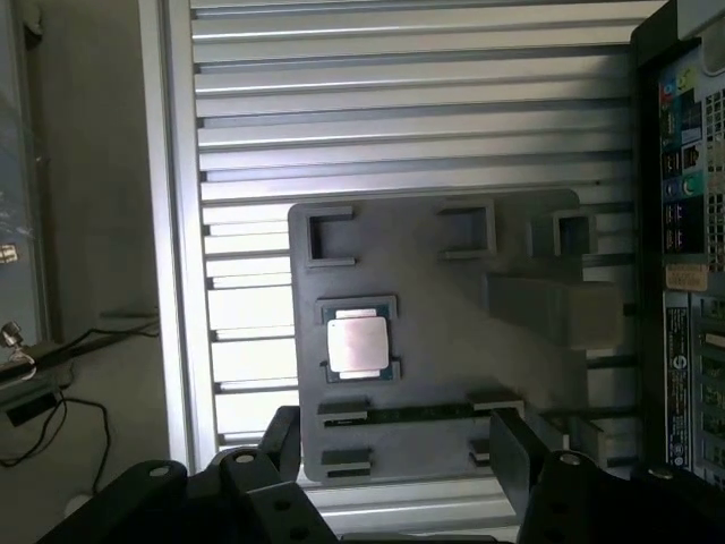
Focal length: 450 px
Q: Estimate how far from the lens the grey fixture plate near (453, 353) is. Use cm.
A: 32.8 cm
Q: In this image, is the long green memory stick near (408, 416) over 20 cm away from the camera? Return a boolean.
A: True
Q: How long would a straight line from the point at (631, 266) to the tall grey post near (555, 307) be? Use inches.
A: 7.2 in
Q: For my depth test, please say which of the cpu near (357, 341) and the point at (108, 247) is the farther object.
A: The point at (108, 247)
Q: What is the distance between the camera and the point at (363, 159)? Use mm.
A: 328 mm
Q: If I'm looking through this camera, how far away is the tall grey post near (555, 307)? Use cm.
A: 19.8 cm
